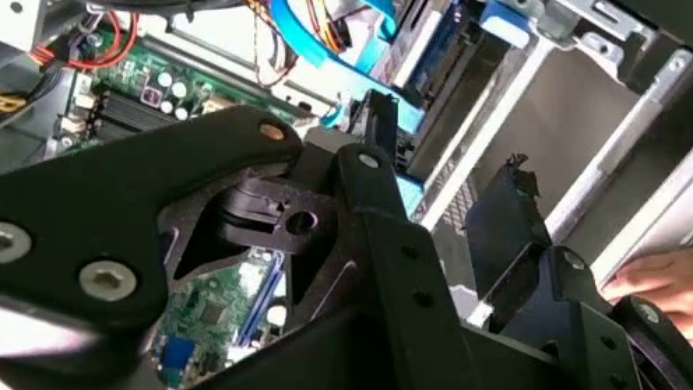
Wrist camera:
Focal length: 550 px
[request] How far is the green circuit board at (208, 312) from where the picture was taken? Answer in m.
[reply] ~0.432 m.
